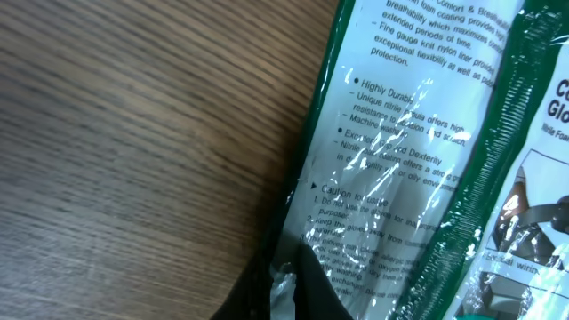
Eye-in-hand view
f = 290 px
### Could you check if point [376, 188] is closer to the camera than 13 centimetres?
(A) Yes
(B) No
A

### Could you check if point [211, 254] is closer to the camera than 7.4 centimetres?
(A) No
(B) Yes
A

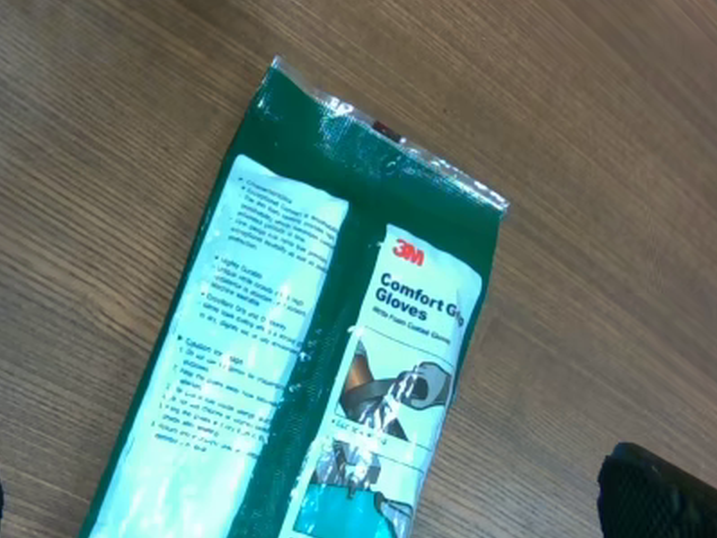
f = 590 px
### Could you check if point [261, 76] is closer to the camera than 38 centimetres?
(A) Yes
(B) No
A

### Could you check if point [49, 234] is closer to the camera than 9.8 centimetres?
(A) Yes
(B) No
B

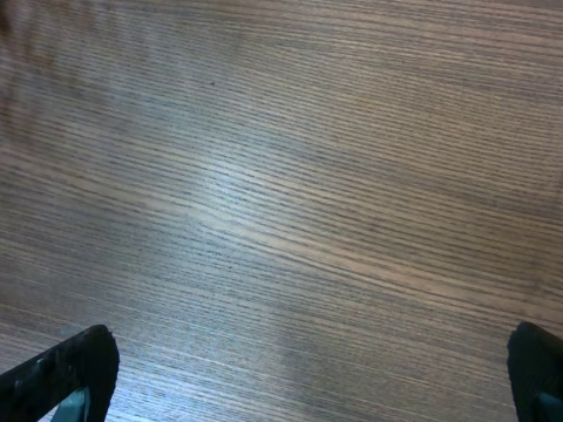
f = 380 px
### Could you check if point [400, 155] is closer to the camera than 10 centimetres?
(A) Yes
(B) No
B

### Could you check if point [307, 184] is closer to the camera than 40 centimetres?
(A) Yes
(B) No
A

